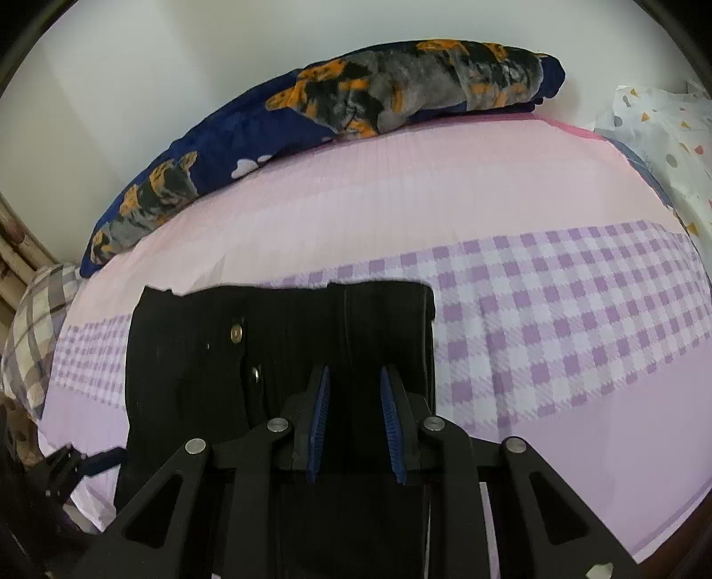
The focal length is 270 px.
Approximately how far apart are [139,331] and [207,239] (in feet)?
0.578

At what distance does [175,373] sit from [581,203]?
1.259 ft

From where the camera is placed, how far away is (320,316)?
126 mm

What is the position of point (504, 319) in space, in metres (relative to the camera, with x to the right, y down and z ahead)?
(0.098, 0.011, 0.160)

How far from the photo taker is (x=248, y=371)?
5.40 inches

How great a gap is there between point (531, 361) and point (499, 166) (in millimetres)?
220

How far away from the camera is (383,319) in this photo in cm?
11.5

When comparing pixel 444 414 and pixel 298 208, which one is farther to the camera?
pixel 298 208

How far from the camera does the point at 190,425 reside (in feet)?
0.466

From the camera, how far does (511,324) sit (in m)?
0.157

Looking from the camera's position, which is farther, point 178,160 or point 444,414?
point 178,160

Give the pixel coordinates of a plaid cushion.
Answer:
[35, 330]

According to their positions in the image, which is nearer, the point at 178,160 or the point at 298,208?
the point at 298,208

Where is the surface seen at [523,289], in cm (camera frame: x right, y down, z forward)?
(11.9, -0.9, 16.7)

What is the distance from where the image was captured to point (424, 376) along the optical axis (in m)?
0.116

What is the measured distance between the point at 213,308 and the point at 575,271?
0.263 meters

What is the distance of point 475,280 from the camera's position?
0.182 m

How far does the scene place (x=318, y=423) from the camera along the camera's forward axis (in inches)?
3.21
